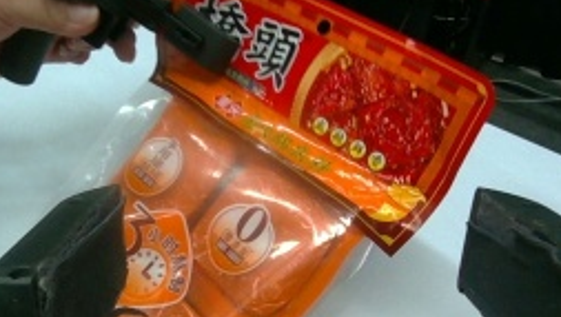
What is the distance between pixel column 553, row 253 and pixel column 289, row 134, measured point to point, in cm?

18.8 cm

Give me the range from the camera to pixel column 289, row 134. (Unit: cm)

25.8 cm

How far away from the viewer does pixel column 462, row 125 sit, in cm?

22.2 cm

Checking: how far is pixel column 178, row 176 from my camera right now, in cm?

25.5 cm

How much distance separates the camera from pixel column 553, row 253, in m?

0.075 m

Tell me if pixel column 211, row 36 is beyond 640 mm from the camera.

No

